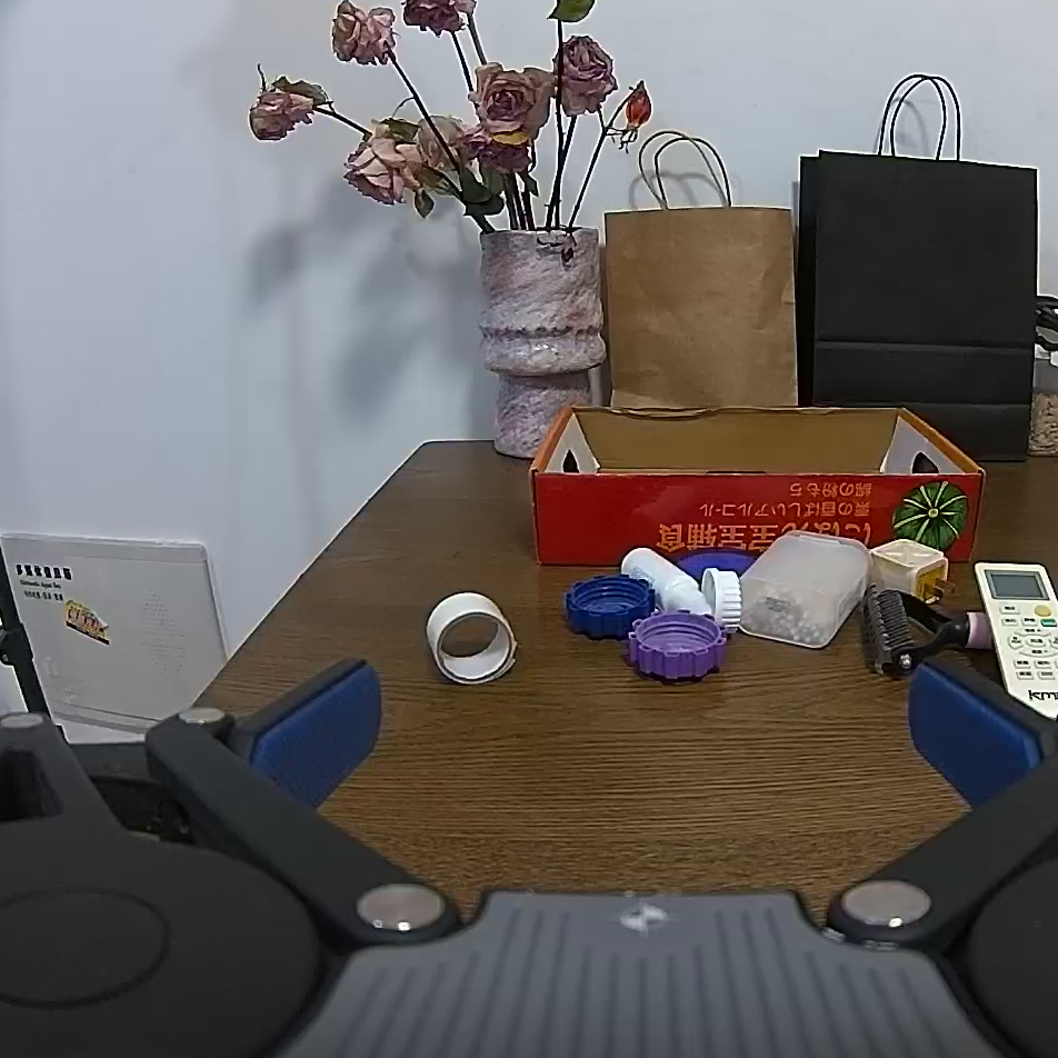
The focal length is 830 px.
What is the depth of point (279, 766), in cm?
10.2
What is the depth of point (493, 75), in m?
0.678
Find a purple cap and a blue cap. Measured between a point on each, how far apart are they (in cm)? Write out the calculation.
Purple cap: at (672, 644), depth ≈ 44.5 cm
Blue cap: at (605, 604), depth ≈ 50.3 cm
Offset across the image ≈ 4.2 cm
Depth offset = 50.3 - 44.5 = 5.8 cm
Straight-line distance = √(offset across the image² + depth offset²) = √(4.2² + 5.8²) = 7.2 cm
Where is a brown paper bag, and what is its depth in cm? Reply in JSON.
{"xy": [697, 282], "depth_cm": 87.9}
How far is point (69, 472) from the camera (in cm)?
100.9
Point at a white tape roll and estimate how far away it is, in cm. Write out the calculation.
Location: (487, 664)
Edge pixels: (453, 595), (487, 681)
Span in the image = √((487 - 453)² + (681 - 595)²) = 92 px
Physical span ≈ 5.2 cm
Distance from the camera = focal length · physical span / span in the image = 830 · 5.2 / 92 = 46.9 cm
